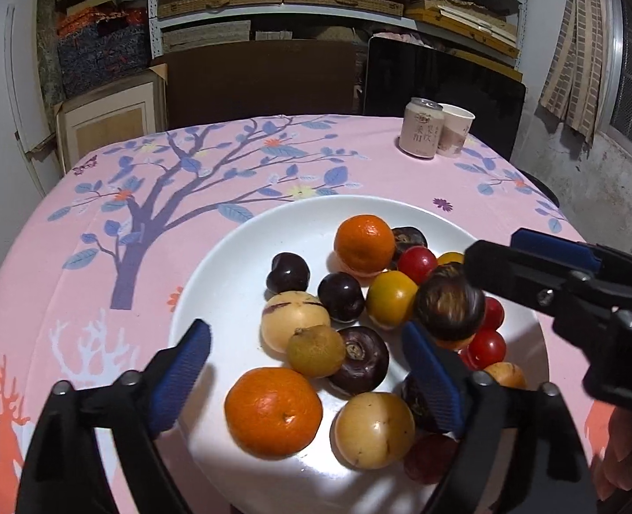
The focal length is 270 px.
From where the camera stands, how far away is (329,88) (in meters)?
1.03

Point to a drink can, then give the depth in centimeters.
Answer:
[423, 132], 36.1 centimeters

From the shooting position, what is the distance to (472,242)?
0.21m

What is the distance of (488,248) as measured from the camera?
3.37 inches

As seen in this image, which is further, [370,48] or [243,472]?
[370,48]

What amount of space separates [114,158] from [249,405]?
46.3cm

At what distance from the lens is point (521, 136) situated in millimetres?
1195

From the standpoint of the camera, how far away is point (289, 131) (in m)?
0.41

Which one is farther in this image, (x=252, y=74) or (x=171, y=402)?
(x=252, y=74)

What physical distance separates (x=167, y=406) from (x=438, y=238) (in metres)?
0.23

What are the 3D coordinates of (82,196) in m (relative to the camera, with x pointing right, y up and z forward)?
(-0.331, 0.084, 0.271)

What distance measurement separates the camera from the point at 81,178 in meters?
0.31

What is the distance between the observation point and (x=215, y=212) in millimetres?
262

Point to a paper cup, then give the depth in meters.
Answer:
(455, 130), 0.371 meters

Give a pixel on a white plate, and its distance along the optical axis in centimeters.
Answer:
[222, 269], 17.7 centimeters

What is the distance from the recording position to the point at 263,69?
0.93 m

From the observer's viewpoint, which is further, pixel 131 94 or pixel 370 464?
pixel 131 94

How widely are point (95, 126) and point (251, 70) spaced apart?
0.76m

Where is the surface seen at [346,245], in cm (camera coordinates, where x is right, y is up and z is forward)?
(2.1, 0.8, 18.7)

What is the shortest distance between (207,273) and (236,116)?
110.0 cm
